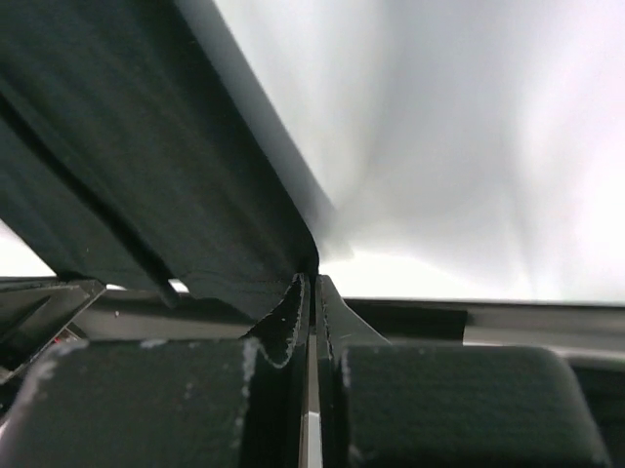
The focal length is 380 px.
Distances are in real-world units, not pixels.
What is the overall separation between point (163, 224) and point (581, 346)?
0.702 ft

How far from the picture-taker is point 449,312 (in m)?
0.18

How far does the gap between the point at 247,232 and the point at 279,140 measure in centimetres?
4.7

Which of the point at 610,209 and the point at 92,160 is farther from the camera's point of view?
the point at 92,160

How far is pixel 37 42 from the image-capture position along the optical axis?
0.515 ft

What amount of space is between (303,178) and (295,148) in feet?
0.05

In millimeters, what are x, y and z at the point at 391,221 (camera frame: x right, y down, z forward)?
(34, -5, 165)

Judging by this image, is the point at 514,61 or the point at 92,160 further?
the point at 92,160

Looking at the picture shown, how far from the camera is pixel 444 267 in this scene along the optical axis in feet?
0.56

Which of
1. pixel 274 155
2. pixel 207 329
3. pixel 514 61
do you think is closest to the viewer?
pixel 514 61

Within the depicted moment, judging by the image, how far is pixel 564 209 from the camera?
13.0 cm

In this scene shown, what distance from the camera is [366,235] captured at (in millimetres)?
176

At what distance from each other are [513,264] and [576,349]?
51 millimetres

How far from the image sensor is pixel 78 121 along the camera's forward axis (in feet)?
0.59

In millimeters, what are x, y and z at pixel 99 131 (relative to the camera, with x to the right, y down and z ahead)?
(-104, -49, 180)

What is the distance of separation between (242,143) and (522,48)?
0.336 ft

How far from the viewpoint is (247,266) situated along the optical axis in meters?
0.19

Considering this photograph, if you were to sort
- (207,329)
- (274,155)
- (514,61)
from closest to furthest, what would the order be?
(514,61) < (274,155) < (207,329)

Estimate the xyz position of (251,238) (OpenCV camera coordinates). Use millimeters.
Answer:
(-30, 2, 178)

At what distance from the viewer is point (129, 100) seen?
6.16 inches

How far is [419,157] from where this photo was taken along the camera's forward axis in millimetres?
137

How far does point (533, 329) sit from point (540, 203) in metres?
0.07

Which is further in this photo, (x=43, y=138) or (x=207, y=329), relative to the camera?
(x=207, y=329)
